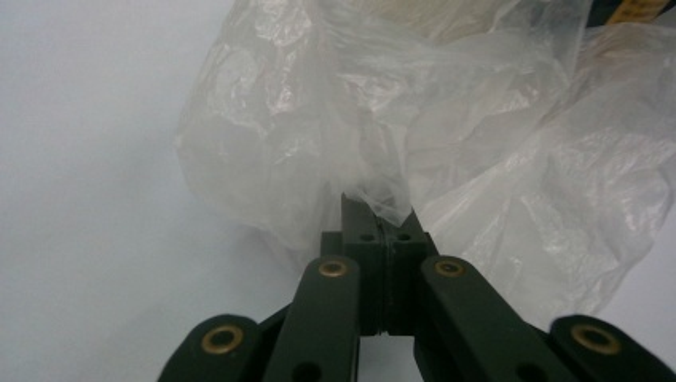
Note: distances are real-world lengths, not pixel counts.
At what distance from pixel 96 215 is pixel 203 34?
0.101 m

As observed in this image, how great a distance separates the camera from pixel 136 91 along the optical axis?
0.138 meters

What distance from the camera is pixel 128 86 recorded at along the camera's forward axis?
138mm

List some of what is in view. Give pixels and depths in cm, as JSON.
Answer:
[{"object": "white table", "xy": [88, 159], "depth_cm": 11.7}, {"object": "plastic bag", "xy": [445, 136], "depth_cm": 14.3}]

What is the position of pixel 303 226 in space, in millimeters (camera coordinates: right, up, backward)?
(-12, -12, -116)

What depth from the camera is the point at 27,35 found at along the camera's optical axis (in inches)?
5.68

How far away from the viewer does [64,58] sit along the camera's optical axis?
0.463 feet

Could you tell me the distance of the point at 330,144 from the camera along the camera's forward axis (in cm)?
11.6

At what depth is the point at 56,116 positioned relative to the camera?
124 mm

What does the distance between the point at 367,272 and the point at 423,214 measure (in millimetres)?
62

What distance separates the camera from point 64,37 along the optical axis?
147mm

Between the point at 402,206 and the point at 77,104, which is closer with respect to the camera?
the point at 402,206

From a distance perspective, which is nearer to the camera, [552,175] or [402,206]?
[402,206]

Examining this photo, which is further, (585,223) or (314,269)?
(585,223)

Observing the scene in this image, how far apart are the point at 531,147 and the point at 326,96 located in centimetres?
10.0

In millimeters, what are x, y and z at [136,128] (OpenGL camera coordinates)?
(-75, 24, -128)

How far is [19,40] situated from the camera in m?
0.142

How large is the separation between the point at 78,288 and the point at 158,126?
0.061m
